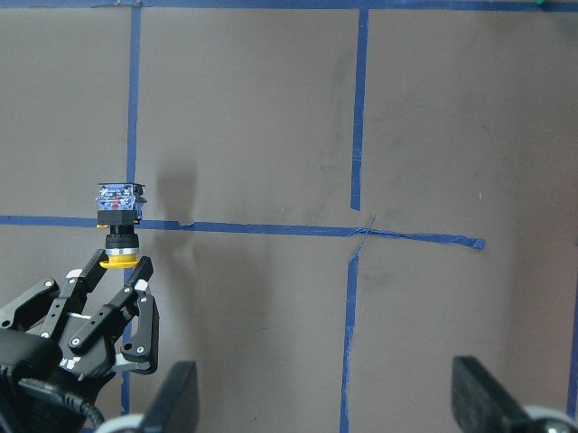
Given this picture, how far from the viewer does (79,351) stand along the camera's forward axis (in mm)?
309

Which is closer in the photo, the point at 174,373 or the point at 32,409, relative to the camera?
the point at 174,373

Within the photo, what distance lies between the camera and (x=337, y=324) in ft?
1.465

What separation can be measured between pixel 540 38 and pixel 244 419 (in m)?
0.505

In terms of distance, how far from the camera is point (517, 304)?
0.435 m

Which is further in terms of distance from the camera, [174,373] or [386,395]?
[386,395]

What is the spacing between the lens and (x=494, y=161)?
432 millimetres

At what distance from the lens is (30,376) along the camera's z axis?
0.275 metres

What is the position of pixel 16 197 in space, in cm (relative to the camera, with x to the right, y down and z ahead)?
(-30.2, -2.3, 46.1)

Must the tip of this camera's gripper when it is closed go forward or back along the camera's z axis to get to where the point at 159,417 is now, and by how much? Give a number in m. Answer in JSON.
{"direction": "back", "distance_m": 0.050}

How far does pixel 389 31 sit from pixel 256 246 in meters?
0.264

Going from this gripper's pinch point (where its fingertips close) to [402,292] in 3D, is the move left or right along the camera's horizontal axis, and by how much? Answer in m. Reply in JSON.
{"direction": "right", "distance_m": 0.106}

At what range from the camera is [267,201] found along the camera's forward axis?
17.57 inches

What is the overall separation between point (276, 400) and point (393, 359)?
0.133 metres

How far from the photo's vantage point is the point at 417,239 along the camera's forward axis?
439mm

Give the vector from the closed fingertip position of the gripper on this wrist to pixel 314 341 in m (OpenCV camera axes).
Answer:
(0.014, 0.074, 0.288)

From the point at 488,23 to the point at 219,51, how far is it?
27.9cm

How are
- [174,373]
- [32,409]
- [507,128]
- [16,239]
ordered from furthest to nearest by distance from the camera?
1. [16,239]
2. [507,128]
3. [32,409]
4. [174,373]

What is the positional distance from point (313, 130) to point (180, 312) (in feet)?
0.798

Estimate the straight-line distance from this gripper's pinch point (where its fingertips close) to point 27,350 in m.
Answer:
0.221

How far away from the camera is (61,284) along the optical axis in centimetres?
46.2

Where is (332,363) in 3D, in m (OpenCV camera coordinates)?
(0.045, 0.156, 0.448)

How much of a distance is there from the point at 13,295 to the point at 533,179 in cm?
57.4

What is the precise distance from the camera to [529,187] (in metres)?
0.430

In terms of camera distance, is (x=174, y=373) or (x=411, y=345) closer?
(x=174, y=373)

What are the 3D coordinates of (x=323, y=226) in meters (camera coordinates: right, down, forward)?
(0.035, 0.009, 0.444)

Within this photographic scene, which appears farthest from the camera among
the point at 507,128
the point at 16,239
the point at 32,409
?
the point at 16,239
